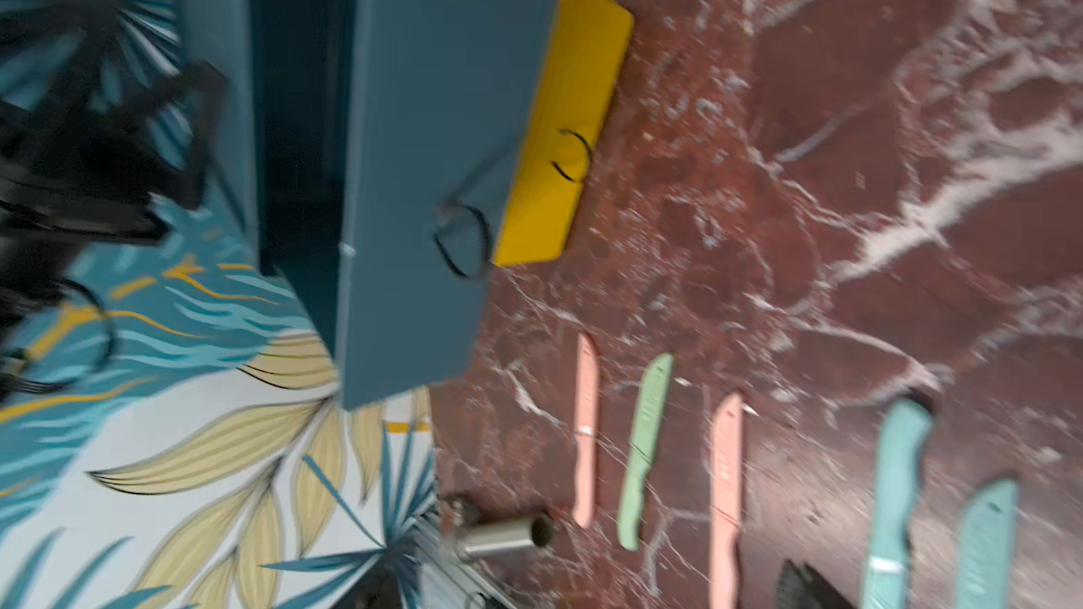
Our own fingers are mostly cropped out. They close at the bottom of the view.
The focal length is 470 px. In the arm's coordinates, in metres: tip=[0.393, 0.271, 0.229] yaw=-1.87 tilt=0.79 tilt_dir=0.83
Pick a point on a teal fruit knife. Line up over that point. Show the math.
Teal fruit knife: pixel (906, 426)
Spot straight below the gripper: (862, 372)
Error right in the picture ≈ 0.023 m
Error up in the picture ≈ -0.021 m
Picture right, in the arm's axes = (cos(yaw), sin(yaw)) = (cos(-1.87), sin(-1.87)) = (-0.295, -0.956)
Picture up, in the arm's axes = (-sin(yaw), cos(yaw)) = (0.956, -0.295)
Move = error right × picture right + error up × picture up = 0.023 × (-0.295, -0.956) + (-0.021) × (0.956, -0.295) = (-0.027, -0.016) m
Goal = tip + move = (0.393, 0.271) + (-0.027, -0.016) = (0.366, 0.255) m
Length of the move = √((-0.027)² + (-0.016)²) = 0.031 m
Lined up before moving (within 0.02 m)? 0.031 ≥ 0.02, so no
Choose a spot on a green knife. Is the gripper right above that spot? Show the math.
Green knife: pixel (656, 377)
Spot straight below the gripper: (862, 372)
Error right in the picture ≈ -0.137 m
Error up in the picture ≈ -0.028 m
Picture right, in the arm's axes = (cos(yaw), sin(yaw)) = (cos(-1.87), sin(-1.87)) = (-0.295, -0.956)
Picture up, in the arm's axes = (-sin(yaw), cos(yaw)) = (0.956, -0.295)
Move = error right × picture right + error up × picture up = -0.137 × (-0.295, -0.956) + (-0.028) × (0.956, -0.295) = (0.014, 0.139) m
Goal = tip + move = (0.393, 0.271) + (0.014, 0.139) = (0.407, 0.410) m
Length of the move = √(0.014² + 0.139²) = 0.140 m
Lined up (within 0.02 m)? 0.140 ≥ 0.02, so no
